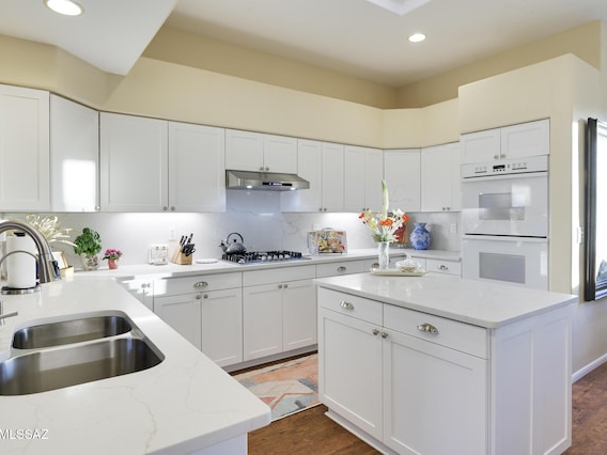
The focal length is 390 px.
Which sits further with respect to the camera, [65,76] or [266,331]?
[266,331]

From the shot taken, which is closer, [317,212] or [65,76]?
[65,76]

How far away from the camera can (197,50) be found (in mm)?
3698

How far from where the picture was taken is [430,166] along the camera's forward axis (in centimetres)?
451

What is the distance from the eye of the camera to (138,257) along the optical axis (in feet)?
11.1

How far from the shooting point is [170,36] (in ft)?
11.6

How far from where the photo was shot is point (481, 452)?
5.47 ft

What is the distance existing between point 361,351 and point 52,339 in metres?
1.53

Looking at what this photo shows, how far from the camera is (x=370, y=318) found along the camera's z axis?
2174mm

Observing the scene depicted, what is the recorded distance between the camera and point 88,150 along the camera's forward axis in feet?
9.35

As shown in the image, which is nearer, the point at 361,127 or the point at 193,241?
the point at 193,241

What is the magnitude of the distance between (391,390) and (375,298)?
0.48 metres

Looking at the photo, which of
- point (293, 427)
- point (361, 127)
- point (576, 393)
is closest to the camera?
point (293, 427)

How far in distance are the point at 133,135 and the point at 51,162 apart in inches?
26.4

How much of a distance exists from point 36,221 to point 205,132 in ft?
4.80

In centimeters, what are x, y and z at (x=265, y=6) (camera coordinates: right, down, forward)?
(-32, -183, 322)

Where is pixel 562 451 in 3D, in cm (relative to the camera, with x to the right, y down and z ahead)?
(137, 118, 208)

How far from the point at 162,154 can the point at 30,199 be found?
1021 millimetres

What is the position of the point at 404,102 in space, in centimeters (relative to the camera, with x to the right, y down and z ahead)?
(137, -171, 532)

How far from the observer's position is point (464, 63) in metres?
4.51

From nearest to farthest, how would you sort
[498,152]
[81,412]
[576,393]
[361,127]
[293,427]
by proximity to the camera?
[81,412], [293,427], [576,393], [498,152], [361,127]

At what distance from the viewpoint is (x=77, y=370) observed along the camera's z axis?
1.33 metres

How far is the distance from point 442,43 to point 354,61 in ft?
3.11
